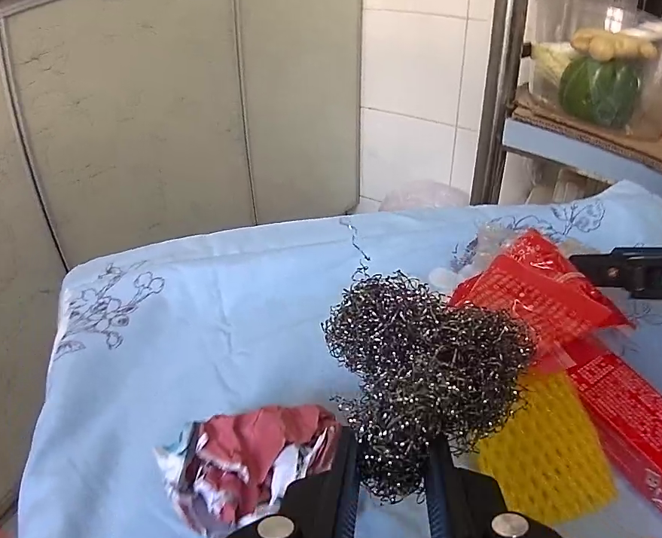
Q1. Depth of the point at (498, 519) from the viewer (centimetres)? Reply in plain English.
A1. Around 7.1 cm.

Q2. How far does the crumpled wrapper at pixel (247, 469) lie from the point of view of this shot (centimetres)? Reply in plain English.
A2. The crumpled wrapper at pixel (247, 469) sits about 14.9 cm away.

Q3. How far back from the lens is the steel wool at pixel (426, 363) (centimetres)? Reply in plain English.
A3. Around 13.6 cm.

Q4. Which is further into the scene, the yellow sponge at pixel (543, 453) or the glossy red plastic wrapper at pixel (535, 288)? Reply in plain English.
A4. The glossy red plastic wrapper is deeper.

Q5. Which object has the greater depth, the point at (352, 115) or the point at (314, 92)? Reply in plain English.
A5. The point at (352, 115) is more distant.

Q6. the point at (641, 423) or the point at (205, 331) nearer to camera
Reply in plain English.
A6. Pretty sure it's the point at (641, 423).

